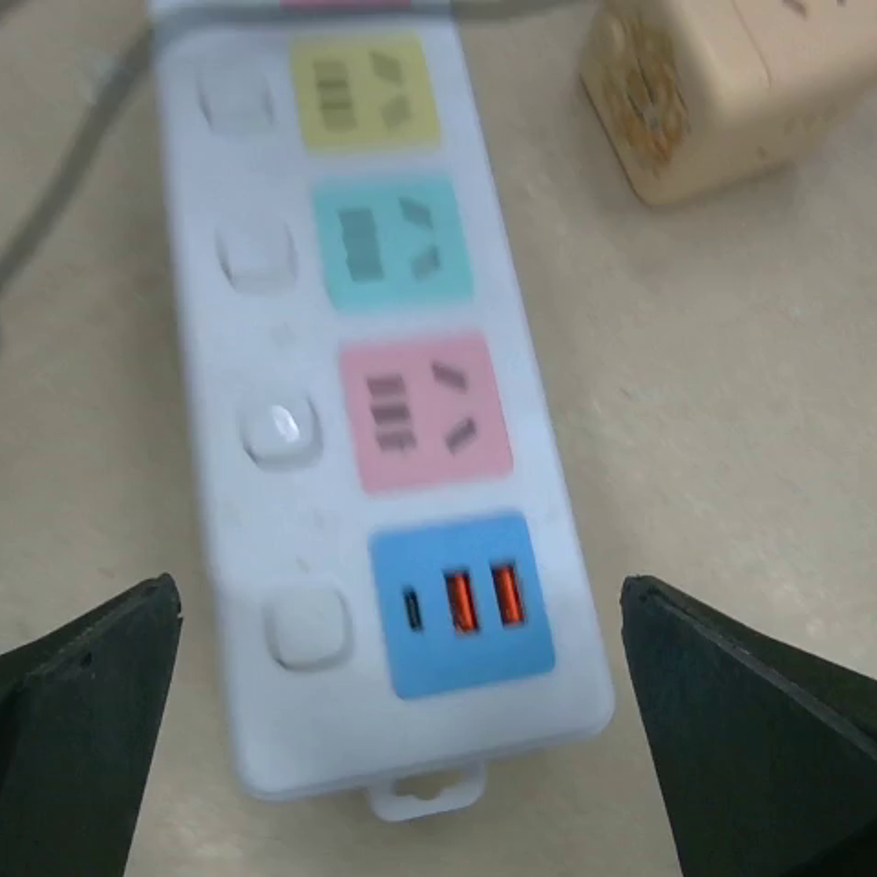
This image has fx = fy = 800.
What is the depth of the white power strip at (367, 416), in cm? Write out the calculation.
True size ≈ 7.4 cm
Endpoints: (194, 440), (542, 392)
Apparent size = sqrt((542 - 194)^2 + (440 - 392)^2) = 351 px
Distance from the camera = focal length * true size / apparent size = 800 * 7.4 / 351 = 16.9 cm
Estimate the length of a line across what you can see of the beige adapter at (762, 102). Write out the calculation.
True size ≈ 7.0 cm
Endpoints: (594, 102), (855, 102)
Apparent size = 855 - 594 = 261 px
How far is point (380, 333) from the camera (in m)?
0.172
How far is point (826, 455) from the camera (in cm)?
23.5
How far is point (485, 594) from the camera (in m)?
0.162
